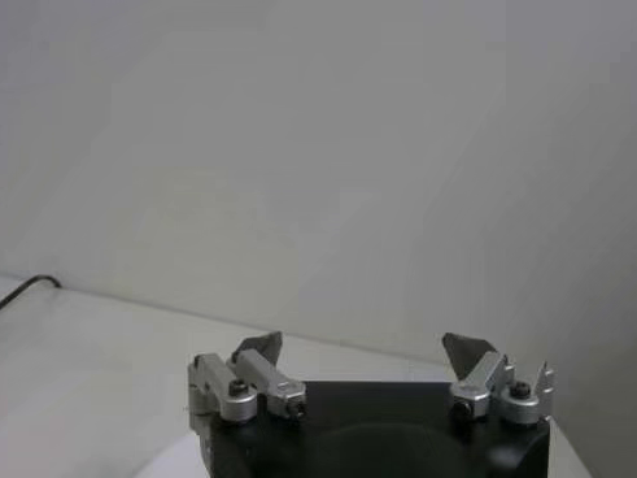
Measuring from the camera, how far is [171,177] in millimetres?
574

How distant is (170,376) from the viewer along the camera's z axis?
0.448m

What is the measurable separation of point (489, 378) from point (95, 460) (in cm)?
30.8

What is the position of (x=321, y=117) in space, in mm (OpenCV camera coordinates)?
(4, -150, 527)

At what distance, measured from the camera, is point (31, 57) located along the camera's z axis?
594mm

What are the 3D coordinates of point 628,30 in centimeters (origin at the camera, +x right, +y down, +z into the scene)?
(34.8, -23.4, 45.2)

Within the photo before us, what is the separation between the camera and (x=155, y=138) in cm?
57.2

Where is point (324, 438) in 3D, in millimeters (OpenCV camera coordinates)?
(2, 63, 133)

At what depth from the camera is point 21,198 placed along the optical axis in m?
0.622

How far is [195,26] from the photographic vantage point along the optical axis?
21.29 inches

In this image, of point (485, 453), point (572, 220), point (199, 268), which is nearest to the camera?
point (485, 453)

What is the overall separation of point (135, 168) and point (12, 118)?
19.6 cm

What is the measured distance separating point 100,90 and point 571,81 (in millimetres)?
591

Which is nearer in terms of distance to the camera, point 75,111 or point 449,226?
point 449,226

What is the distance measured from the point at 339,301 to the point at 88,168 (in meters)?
0.385

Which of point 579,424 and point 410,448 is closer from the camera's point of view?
point 410,448

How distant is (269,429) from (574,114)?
50.6cm

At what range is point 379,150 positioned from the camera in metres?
0.521

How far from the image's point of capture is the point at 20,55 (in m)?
0.596

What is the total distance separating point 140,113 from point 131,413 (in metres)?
0.377

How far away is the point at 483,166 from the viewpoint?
1.652 feet

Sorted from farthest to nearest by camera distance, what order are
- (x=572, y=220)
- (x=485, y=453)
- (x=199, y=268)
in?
(x=199, y=268) → (x=572, y=220) → (x=485, y=453)
